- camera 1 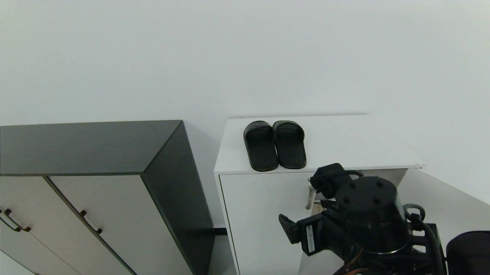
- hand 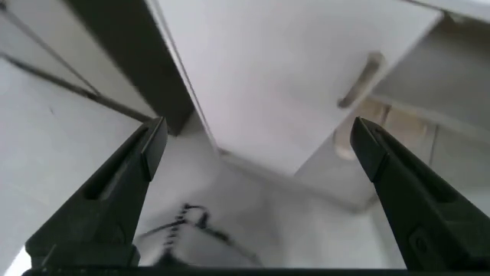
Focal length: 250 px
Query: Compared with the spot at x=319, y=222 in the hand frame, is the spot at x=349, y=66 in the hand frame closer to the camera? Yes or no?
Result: yes
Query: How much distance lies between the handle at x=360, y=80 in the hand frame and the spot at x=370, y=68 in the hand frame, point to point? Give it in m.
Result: 0.023
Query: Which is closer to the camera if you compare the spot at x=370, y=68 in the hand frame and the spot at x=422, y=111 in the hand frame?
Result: spot at x=370, y=68 in the hand frame
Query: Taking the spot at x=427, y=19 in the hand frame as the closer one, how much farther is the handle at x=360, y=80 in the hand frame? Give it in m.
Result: 0.089
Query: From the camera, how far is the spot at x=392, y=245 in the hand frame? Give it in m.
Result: 0.806
